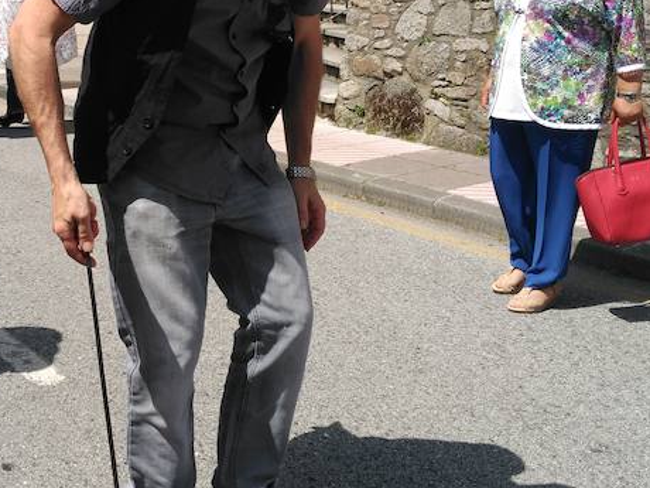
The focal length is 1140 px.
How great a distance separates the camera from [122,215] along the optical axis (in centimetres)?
255

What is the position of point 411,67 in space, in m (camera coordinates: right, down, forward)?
(0.66, -1.34, 8.69)

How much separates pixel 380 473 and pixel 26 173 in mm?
4960

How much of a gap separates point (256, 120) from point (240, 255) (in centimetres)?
32

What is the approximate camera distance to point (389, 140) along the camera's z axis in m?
8.72

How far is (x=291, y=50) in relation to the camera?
9.00ft

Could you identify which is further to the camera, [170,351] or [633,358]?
[633,358]

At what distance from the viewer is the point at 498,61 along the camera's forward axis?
510cm

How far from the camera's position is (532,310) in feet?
16.5

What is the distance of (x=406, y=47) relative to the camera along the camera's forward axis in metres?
8.68

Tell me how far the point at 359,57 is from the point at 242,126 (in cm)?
663

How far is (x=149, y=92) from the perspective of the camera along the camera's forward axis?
96.0 inches

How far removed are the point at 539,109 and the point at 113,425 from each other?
2.37 metres

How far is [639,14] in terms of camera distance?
482 cm

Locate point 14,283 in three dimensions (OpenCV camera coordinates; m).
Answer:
(-1.41, 0.18, 5.10)

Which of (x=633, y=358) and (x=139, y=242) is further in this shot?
(x=633, y=358)

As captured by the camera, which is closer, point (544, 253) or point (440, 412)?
point (440, 412)

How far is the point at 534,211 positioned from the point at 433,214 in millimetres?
1518

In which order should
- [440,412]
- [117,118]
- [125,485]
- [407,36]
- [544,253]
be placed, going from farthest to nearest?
[407,36], [544,253], [440,412], [125,485], [117,118]

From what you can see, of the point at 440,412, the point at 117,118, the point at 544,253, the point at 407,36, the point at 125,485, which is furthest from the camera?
the point at 407,36

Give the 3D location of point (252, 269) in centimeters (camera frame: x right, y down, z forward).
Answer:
(-17, 6, 271)

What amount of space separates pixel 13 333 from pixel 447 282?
207cm

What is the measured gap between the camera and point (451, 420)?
12.4ft
